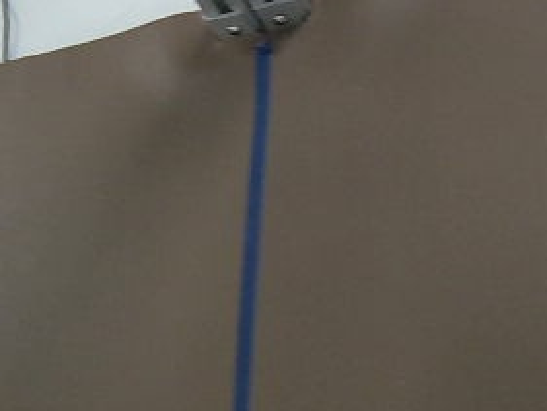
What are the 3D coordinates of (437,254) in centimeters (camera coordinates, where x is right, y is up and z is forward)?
(8.5, -2.5, 46.4)

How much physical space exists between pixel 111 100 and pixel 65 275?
0.118 m

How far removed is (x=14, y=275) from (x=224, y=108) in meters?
0.161

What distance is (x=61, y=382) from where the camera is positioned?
501 mm

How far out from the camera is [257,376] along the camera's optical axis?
46.6cm

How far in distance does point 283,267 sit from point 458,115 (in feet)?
0.421

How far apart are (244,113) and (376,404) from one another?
0.195m

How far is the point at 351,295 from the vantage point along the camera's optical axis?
1.541 feet

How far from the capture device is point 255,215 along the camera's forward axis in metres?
0.508

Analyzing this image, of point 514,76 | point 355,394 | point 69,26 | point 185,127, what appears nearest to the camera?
point 355,394

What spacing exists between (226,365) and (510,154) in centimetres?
18.8

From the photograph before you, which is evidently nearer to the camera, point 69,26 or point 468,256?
point 468,256

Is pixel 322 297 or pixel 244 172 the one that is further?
pixel 244 172

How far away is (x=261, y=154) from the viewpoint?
524 mm

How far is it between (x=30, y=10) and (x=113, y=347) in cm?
39.5

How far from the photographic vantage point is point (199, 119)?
1.798 ft

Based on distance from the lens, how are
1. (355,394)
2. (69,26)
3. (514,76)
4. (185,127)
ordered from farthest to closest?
(69,26) → (185,127) → (514,76) → (355,394)

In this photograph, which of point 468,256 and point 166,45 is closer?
point 468,256

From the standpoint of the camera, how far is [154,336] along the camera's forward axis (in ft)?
1.626

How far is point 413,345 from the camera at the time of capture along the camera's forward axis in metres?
0.447

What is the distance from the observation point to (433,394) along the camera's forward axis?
0.434 metres

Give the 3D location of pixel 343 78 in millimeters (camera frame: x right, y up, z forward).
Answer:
(41, 74, 529)

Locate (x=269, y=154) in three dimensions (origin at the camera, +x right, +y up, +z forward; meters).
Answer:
(-0.002, 0.029, 0.523)
